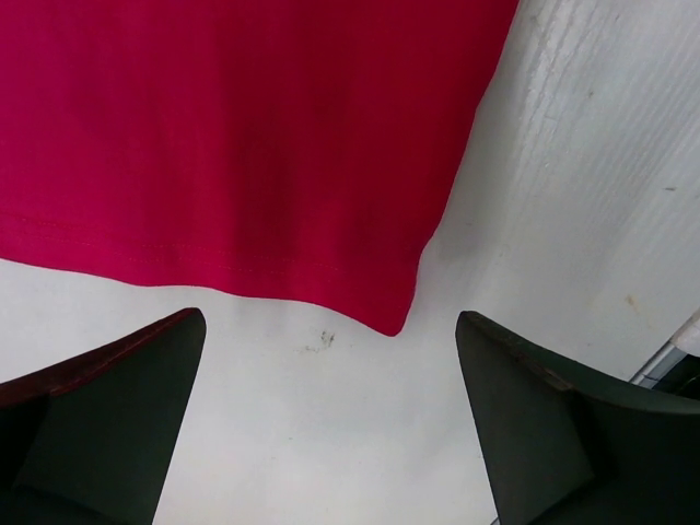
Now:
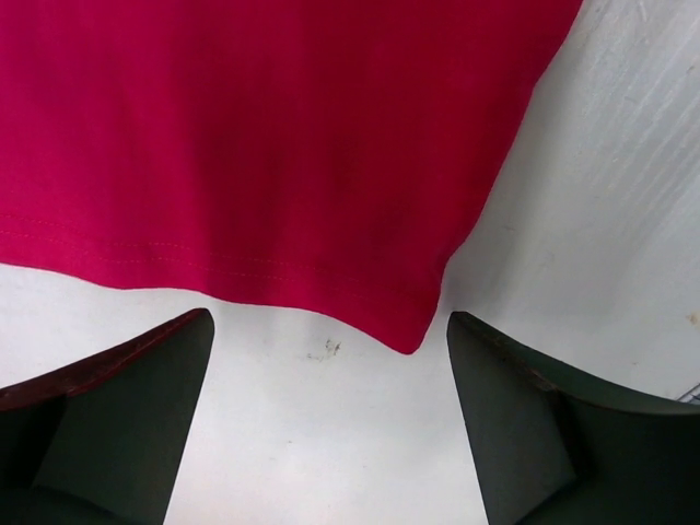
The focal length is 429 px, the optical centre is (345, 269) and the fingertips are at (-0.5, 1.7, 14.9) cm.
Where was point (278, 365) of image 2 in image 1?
[279, 359]
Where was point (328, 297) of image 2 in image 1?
[327, 289]
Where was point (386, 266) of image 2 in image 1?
[371, 259]
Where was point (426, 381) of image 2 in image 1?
[413, 370]
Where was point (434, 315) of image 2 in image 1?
[413, 299]
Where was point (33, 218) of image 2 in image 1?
[73, 225]
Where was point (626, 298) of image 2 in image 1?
[572, 283]
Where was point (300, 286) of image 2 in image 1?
[304, 280]
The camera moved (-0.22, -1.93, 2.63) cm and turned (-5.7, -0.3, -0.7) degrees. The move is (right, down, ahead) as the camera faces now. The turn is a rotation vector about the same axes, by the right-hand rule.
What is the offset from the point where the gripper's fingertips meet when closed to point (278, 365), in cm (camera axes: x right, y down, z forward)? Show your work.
Same point in image 1: (279, 359)
Lens distortion: small
Corrected for the turn = (279, 359) rotated by (5.7, 0.3, 0.7) degrees = (281, 314)
Disparity in y = 314 − 365 = -51 px
Pixels from centre = 314 − 269 = 45 px
Depth = (focal length × move down − pixels from centre × move ahead) ÷ disparity = (429 × (-1.93) − 45 × 2.63) ÷ (-51) = (-827.97 − 118.35) ÷ (-51) = -946.32 ÷ (-51) = 18.6 cm
Right of the camera = (x − centre x) × depth ÷ focal length = (278 − 345) × 18.6 ÷ 429 = -2.9 cm
Down from the camera = (y − centre y) × depth ÷ focal length = (365 − 269) × 18.6 ÷ 429 = 4.2 cm
From the fingertips = (right, down, depth) − fingertips = (-2.9, 4.2, 18.6) − (-0.5, 1.7, 14.9) = (-2.4, 2.5, 3.7) cm
Would closing now pinch that exact spot? no
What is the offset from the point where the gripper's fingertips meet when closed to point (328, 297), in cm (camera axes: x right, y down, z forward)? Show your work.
Same point in image 1: (327, 289)
Lens distortion: small
Corrected for the turn = (327, 289) rotated by (5.7, 0.3, 0.7) degrees = (329, 246)
Disparity in y = 246 − 297 = -51 px
Pixels from centre = 246 − 269 = -23 px
Depth = (focal length × move down − pixels from centre × move ahead) ÷ disparity = (429 × (-1.93) − (-23) × 2.63) ÷ (-51) = (-827.97 − (-60.49)) ÷ (-51) = -767.48 ÷ (-51) = 15.0 cm
Right of the camera = (x − centre x) × depth ÷ focal length = (328 − 345) × 15.0 ÷ 429 = -0.6 cm
Down from the camera = (y − centre y) × depth ÷ focal length = (297 − 269) × 15.0 ÷ 429 = 1.0 cm
From the fingertips = (right, down, depth) − fingertips = (-0.6, 1.0, 15.0) − (-0.5, 1.7, 14.9) = (-0.1, -0.7, 0.1) cm
Would closing now pinch that exact spot? maybe
